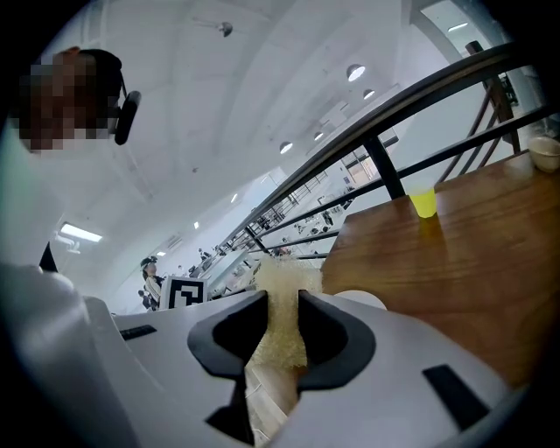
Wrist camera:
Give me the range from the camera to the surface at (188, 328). Around 4.7 cm.
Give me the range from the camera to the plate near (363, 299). Around 20.0 cm.
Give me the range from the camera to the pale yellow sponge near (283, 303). Around 10.4 cm.
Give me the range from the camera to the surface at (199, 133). Around 242.3 cm.
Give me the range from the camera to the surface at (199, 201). Around 361.4 cm.
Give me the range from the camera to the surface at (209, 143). Around 291.3 cm.
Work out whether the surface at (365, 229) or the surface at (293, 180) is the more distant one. That would be the surface at (293, 180).
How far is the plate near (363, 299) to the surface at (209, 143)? Approximately 414.2 cm.
